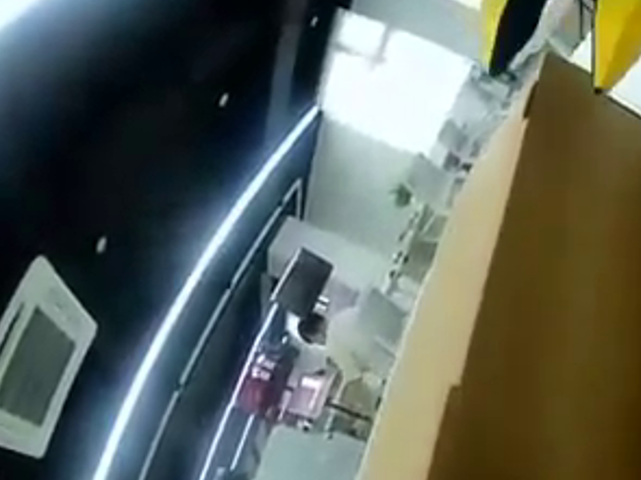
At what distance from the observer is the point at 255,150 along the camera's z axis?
14.988 ft

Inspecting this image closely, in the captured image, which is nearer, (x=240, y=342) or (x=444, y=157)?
(x=444, y=157)

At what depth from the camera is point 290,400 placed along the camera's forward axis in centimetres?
338.5

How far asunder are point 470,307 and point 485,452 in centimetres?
4.7

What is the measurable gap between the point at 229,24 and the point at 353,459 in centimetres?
320.9

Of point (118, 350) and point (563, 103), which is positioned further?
point (118, 350)

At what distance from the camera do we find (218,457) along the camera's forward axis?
499.4 cm

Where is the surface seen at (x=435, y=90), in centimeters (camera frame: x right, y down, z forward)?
(115.1, -167.6, 473.9)

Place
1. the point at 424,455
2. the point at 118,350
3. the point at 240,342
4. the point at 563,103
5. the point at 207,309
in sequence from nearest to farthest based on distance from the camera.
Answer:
the point at 424,455 → the point at 563,103 → the point at 118,350 → the point at 207,309 → the point at 240,342

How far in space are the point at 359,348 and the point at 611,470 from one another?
2.64 meters

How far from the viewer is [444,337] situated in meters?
0.15

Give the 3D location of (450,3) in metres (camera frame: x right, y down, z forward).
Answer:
(1.101, -2.464, 4.098)

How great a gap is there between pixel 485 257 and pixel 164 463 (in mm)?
5256

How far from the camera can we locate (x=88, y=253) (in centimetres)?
271.6

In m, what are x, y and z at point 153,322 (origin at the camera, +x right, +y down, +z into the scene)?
(-1.490, 0.626, 3.763)

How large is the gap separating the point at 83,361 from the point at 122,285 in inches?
24.25

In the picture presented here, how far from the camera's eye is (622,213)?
17.6 cm

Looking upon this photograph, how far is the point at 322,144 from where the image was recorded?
5792 millimetres

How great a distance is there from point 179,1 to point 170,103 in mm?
727

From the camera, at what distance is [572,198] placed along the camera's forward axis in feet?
0.56

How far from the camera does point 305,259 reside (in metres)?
3.87

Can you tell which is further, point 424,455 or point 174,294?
point 174,294

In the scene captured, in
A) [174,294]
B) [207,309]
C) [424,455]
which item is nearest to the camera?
[424,455]
